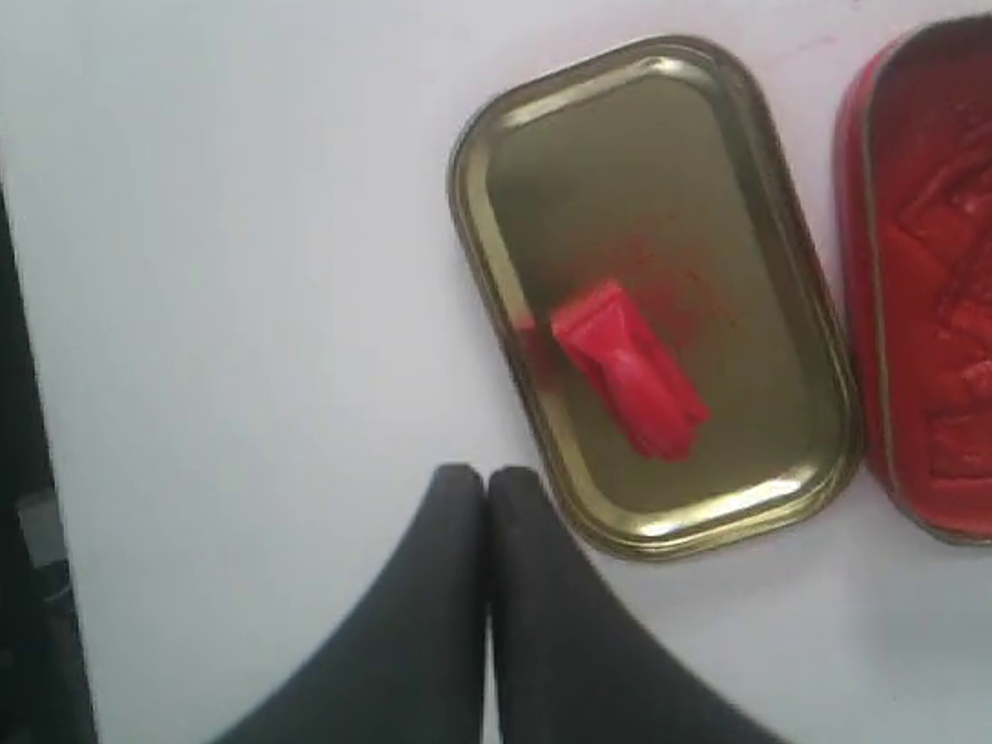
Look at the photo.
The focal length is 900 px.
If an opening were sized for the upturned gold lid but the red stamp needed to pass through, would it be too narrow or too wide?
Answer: too wide
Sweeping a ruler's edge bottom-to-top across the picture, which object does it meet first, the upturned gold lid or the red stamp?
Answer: the red stamp
